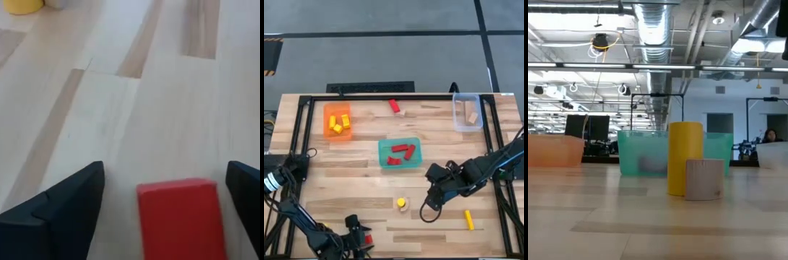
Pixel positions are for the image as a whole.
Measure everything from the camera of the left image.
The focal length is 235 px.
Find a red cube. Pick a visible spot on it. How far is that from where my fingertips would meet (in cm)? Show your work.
Where the fingertips would meet: at (166, 173), depth ~ 11.0 cm
Red cube: at (181, 217), depth ~ 8.5 cm
Ahead = object depth - fingertip depth = 8.5 - 11.0 = -2.5 cm
Right of the fingertips ~ 0.3 cm
Down from the fingertips ~ 1.2 cm
Total distance = sqrt(ahead**2 + right**2 + down**2) = sqrt((-2.5)**2 + 0.3**2 + 1.2**2) = 2.8 cm
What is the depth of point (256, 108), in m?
0.112
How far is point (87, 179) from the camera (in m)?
0.086
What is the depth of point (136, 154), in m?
0.103
